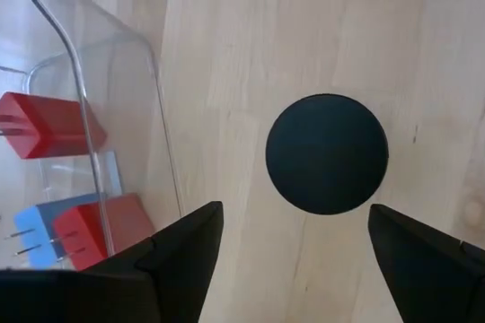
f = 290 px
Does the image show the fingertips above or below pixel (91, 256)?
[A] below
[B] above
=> [B]
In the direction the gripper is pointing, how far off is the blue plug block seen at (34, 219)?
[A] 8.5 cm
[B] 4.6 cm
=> [A]
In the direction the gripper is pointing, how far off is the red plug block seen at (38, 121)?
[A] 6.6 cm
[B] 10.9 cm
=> [B]
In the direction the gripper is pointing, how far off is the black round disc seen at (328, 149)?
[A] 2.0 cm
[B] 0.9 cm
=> [B]
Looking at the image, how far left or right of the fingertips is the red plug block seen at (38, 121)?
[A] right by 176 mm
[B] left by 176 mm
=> [B]
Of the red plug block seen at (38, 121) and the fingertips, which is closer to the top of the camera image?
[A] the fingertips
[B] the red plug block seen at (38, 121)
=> [B]
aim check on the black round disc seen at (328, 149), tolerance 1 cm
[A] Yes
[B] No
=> [B]
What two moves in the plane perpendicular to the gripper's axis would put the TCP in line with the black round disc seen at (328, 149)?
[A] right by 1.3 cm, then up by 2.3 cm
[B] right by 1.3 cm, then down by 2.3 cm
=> [A]
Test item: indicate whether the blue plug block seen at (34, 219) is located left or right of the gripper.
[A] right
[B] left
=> [B]
